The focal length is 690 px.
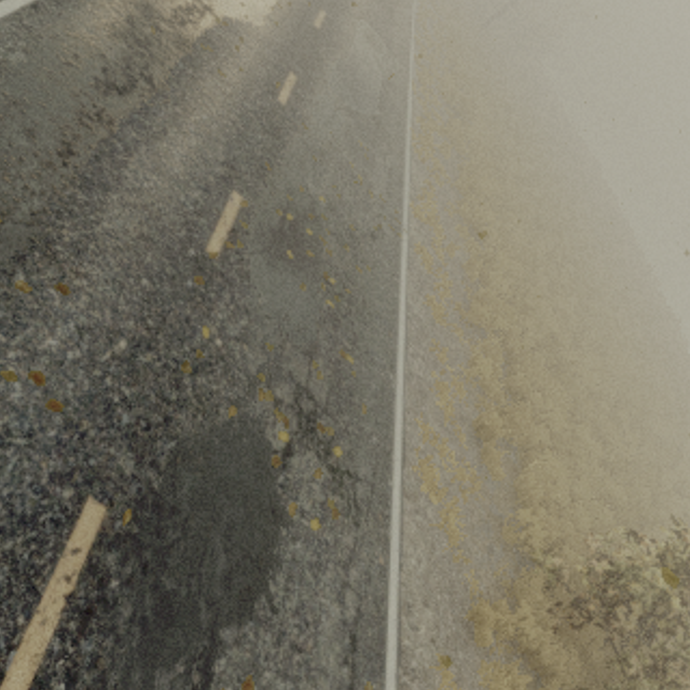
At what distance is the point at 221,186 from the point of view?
9.35 meters

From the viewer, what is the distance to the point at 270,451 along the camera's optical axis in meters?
7.70

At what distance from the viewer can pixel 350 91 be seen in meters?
15.3

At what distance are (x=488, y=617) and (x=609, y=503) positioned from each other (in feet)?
21.6

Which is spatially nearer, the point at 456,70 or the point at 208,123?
the point at 208,123

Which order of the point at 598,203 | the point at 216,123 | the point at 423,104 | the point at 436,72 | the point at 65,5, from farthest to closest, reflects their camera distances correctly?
the point at 598,203, the point at 436,72, the point at 423,104, the point at 216,123, the point at 65,5

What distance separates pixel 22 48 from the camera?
779 centimetres

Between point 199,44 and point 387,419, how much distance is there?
6800 millimetres

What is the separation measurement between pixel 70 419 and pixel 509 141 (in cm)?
2457

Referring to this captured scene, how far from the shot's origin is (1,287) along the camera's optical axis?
611 cm

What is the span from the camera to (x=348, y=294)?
10657mm

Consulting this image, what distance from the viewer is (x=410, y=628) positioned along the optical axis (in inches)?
332

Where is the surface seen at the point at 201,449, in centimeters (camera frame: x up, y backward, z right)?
(-92, -697, -134)

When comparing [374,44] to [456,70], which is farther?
[456,70]

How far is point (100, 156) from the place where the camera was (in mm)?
7834

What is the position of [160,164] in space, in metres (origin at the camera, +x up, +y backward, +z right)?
(2.31, -8.58, -2.31)

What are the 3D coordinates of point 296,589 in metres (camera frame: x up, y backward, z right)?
(-2.23, -7.14, -0.43)

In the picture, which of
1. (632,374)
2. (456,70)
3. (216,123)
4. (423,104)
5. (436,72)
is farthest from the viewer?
(456,70)

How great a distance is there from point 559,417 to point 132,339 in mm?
9905

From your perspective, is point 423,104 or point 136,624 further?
point 423,104

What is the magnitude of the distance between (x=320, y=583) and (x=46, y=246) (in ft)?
13.9
